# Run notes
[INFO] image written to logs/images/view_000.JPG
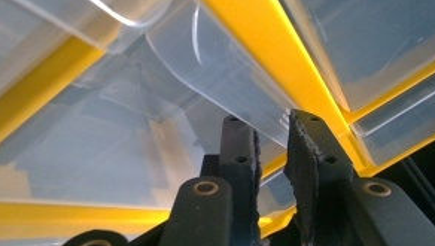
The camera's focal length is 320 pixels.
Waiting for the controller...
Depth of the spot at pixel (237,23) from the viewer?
6.8 cm
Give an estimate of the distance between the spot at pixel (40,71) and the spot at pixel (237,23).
4.1 cm
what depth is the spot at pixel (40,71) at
6.6 cm
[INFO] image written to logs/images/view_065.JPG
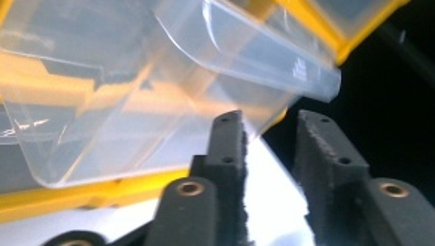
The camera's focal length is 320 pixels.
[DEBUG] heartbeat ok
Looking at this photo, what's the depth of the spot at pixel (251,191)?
42.2 cm
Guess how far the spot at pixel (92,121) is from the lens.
17.0 cm
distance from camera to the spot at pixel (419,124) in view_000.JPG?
21.7 cm
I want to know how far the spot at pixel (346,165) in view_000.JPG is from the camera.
7.4 cm
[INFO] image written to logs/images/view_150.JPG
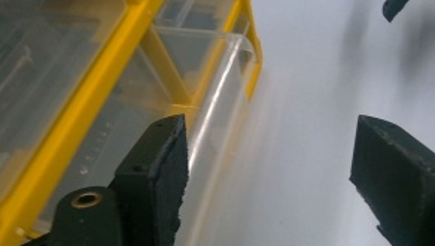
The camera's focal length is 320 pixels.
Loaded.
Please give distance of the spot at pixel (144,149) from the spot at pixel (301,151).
28.5 cm
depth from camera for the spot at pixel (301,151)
34.5 cm
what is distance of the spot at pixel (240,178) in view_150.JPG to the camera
34.7 cm
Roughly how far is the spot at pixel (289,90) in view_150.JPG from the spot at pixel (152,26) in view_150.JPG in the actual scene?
23.4 cm
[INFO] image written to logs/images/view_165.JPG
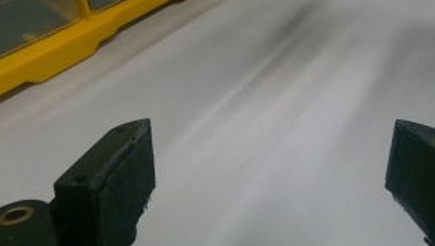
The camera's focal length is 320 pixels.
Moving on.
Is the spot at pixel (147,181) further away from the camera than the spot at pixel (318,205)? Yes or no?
No
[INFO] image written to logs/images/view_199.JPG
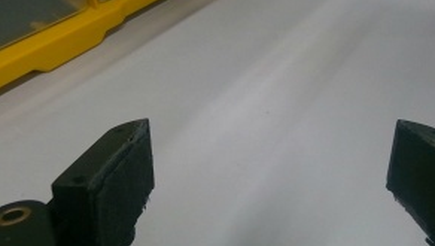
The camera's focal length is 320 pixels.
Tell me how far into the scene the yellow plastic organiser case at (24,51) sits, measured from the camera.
24.6 cm
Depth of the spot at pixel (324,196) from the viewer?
20.4 cm
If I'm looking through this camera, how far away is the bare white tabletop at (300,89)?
26.5 cm
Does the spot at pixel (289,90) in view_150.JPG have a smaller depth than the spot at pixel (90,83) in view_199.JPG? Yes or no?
No
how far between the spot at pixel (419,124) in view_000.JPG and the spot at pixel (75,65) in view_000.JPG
22.9 cm
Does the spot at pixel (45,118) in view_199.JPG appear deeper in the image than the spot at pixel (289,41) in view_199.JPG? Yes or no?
No
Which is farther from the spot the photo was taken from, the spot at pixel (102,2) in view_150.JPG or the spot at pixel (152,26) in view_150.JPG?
The spot at pixel (152,26) in view_150.JPG
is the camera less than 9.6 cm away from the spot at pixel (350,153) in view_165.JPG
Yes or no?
No
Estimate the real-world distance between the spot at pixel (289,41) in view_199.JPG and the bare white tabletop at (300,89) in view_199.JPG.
6.5 cm
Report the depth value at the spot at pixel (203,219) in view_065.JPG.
6.1 cm
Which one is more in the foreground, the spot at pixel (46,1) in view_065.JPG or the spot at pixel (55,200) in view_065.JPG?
The spot at pixel (46,1) in view_065.JPG
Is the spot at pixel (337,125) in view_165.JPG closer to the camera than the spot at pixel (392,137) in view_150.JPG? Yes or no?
No
